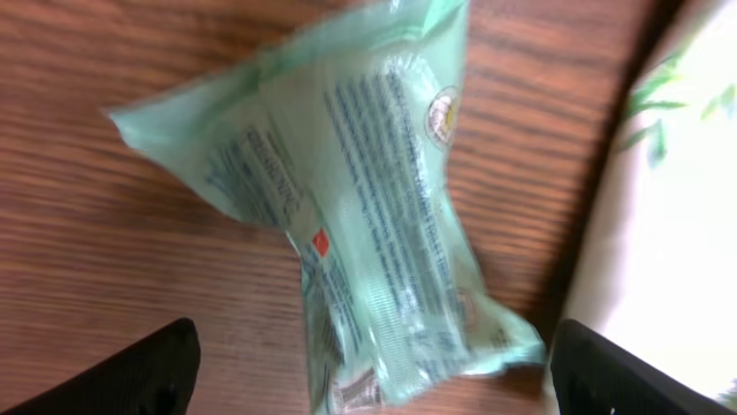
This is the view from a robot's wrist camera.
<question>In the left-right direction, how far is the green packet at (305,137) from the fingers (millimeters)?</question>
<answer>left by 13</answer>
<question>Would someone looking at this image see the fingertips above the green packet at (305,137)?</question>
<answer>no</answer>
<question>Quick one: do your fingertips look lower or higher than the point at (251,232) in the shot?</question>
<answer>lower</answer>
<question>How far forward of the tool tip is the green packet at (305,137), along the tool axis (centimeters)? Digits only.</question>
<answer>1.1</answer>
